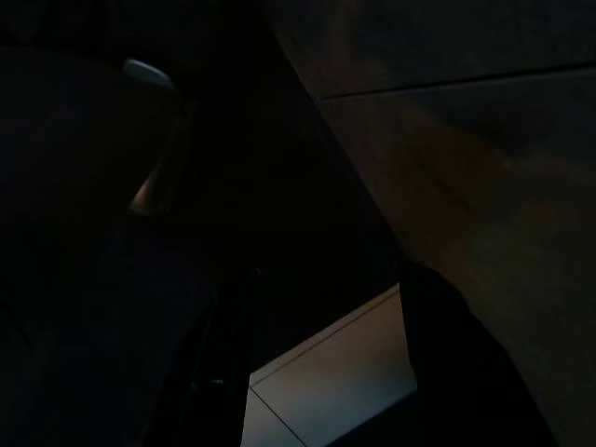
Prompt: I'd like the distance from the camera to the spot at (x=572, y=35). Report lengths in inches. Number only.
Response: 3.9

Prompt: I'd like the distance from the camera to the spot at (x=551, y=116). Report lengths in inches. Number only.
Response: 4.9

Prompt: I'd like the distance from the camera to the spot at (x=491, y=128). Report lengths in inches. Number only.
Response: 6.3

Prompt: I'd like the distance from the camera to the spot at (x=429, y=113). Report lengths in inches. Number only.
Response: 8.1

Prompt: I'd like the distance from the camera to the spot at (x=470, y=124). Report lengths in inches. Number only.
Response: 6.8

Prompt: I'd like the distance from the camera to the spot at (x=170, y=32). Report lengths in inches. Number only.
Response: 21.6

